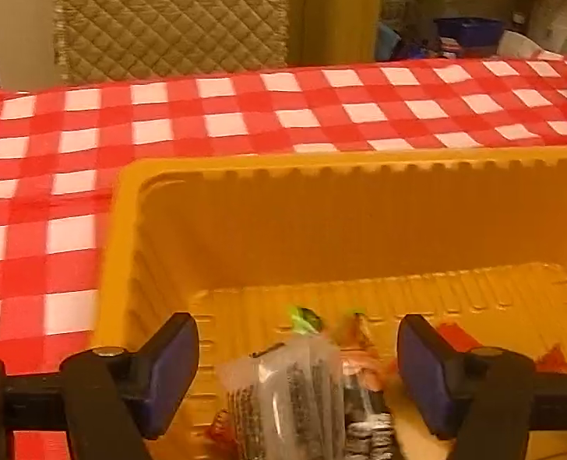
[request] Check if the surface at [339, 6] is closer to camera than the surface at [482, 272]. Answer yes or no.
[reply] no
[request] What's the depth to the surface at [174, 284], in m?
[reply] Its depth is about 0.283 m.
[request] If I'm looking through this camera, how far away is the surface at [49, 328], in m?
[reply] Roughly 0.273 m.
[request] I'd like the distance from the camera to the surface at [317, 170]. Use m.
[reply] 0.281 m or so.
[request] Work out how far the surface at [9, 113] is from the camera's viewpoint. Use m.
[reply] It's about 0.427 m away.
